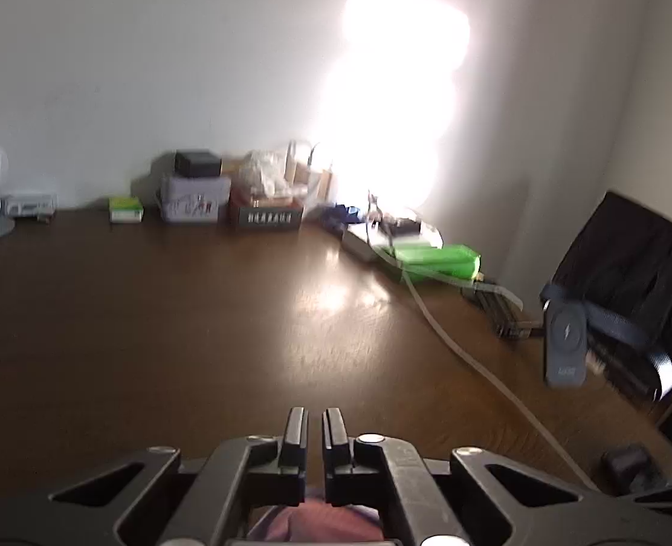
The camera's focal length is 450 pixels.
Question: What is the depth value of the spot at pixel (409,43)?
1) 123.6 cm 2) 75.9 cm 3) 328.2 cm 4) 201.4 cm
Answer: 2

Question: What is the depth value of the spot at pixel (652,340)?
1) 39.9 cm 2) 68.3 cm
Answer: 2

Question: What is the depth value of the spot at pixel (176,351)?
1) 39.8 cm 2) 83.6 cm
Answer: 1

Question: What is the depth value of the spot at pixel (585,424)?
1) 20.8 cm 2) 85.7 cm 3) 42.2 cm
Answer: 3

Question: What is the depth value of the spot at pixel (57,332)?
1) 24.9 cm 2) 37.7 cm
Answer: 2

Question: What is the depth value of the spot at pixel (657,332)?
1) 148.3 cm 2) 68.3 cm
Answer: 2

